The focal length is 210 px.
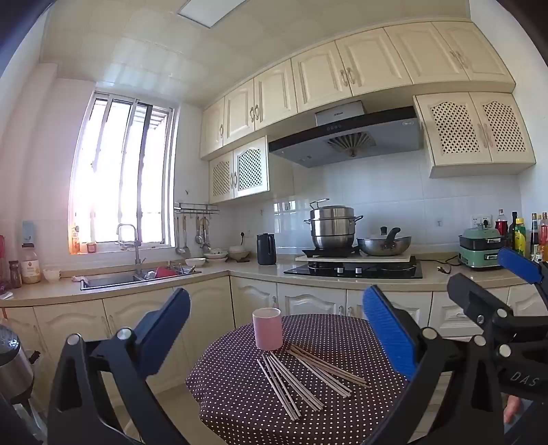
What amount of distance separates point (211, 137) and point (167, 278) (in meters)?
1.30

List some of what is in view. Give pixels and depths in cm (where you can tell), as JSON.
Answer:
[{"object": "green appliance", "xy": [480, 251]}, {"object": "sink", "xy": [137, 279]}, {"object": "steel flask", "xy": [13, 363]}, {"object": "pink cup", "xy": [266, 329], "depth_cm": 53.2}, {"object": "black kettle", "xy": [266, 249], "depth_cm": 152.3}, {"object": "wok", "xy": [383, 244], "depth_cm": 92.8}]

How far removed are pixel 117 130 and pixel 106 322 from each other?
1.52 m

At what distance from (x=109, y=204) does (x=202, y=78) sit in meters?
1.29

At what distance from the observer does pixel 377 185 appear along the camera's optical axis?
131.1 centimetres

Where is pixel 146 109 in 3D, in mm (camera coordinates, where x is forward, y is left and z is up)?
(1466, 1204, 1116)

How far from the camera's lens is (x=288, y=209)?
1.79 m

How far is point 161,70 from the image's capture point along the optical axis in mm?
1144

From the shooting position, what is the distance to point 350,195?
4.739 ft

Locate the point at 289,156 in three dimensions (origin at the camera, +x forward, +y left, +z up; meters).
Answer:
(1.347, -0.090, 0.485)

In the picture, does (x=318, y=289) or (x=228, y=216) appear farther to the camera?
(x=228, y=216)

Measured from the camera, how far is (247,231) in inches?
82.36

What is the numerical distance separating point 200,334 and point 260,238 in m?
0.80

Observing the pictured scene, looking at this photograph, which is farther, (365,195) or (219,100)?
(219,100)

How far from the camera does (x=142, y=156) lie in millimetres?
1486

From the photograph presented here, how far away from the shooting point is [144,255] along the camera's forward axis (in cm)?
140.8

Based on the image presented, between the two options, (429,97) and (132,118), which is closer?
(429,97)

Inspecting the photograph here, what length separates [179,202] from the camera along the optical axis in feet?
5.58
